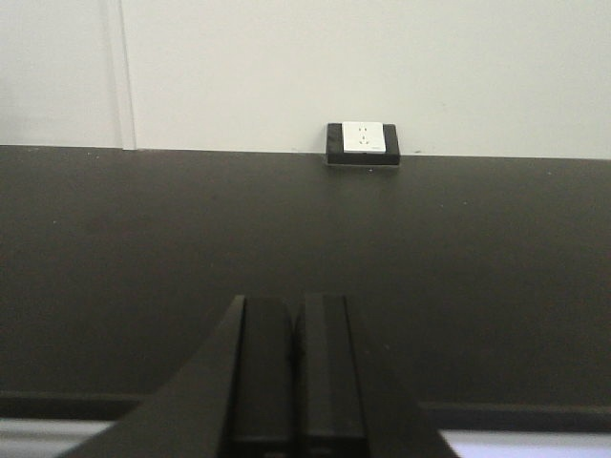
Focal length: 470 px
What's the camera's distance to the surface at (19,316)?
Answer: It's 17.4 in away.
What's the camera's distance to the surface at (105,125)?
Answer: It's 40.3 in away.
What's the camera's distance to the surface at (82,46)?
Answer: It's 37.8 in away.
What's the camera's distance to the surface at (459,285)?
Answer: It's 20.3 in away.
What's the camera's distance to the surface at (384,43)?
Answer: It's 37.7 in away.
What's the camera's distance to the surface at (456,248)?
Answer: It's 23.7 in away.
